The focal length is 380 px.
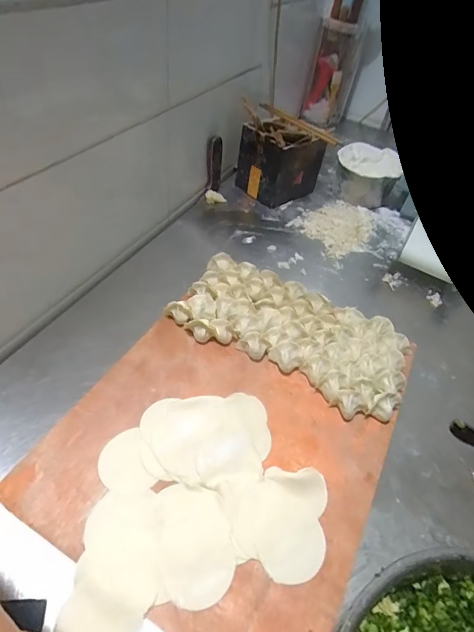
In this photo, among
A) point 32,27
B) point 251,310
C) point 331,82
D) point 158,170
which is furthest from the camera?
point 331,82

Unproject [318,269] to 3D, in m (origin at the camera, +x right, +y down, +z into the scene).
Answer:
(0.152, -0.087, 0.715)

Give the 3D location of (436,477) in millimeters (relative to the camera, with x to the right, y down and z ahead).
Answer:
(255, 205, 488)

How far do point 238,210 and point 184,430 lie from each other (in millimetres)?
530

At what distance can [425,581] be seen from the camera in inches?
14.03

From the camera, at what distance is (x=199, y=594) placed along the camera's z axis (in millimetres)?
359

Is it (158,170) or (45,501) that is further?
(158,170)

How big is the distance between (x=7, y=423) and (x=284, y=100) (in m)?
1.066

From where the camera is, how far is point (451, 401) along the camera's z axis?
554 mm

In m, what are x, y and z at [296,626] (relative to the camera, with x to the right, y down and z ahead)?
(0.055, 0.288, 0.354)

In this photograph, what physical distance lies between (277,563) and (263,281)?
390mm

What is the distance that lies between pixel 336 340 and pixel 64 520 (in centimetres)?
40.0

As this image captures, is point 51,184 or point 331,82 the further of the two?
point 331,82

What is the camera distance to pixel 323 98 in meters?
1.112

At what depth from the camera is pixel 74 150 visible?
47.8 cm

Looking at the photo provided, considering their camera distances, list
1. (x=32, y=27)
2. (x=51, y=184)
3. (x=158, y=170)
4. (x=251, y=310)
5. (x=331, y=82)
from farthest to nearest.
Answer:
(x=331, y=82), (x=158, y=170), (x=251, y=310), (x=51, y=184), (x=32, y=27)

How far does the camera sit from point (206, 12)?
0.615 metres

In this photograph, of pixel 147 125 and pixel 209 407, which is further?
pixel 147 125

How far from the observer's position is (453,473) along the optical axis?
0.495 metres

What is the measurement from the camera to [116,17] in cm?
45.3

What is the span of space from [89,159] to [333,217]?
0.511 metres

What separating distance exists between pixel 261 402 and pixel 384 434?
162 millimetres

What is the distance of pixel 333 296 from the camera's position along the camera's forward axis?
0.703 m
